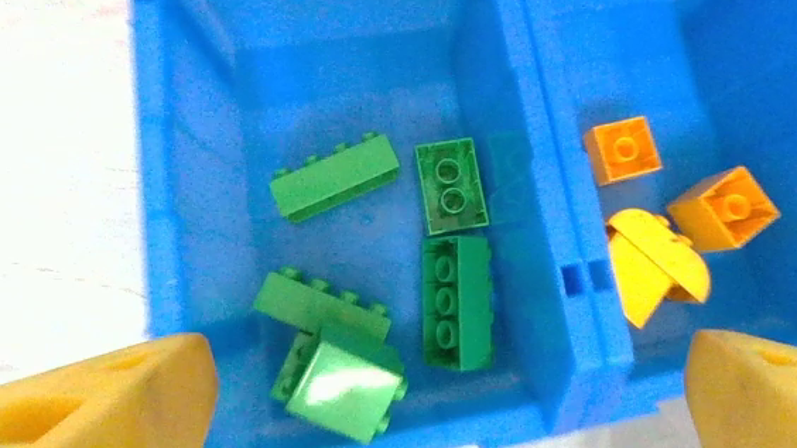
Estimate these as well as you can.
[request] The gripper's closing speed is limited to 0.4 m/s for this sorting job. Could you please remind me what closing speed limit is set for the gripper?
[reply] It is 0.4 m/s.
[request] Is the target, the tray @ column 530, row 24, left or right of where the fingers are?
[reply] Right.
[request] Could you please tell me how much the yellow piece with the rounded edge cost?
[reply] I'm sorry, but its price can't be told from a photo.
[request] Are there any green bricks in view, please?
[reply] Yes, there are.
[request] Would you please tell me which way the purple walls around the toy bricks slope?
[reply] The walls around the bricks are actually blue, not purple.
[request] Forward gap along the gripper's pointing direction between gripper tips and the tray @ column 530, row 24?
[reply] 6.1in.
